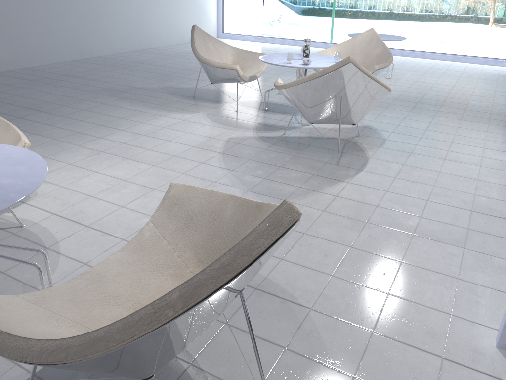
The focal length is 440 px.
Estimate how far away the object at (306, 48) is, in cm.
411.4
